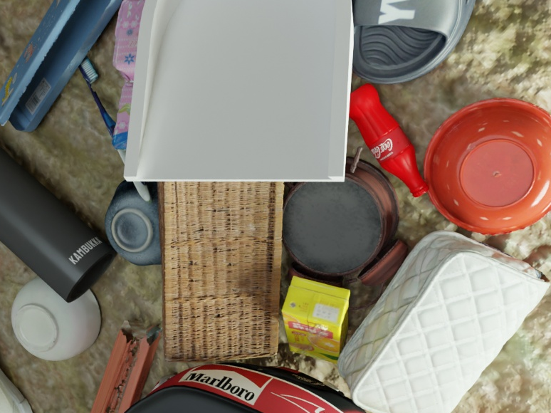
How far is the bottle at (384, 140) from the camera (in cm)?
63.4
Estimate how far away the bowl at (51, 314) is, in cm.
80.9
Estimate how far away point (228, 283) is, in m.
0.609
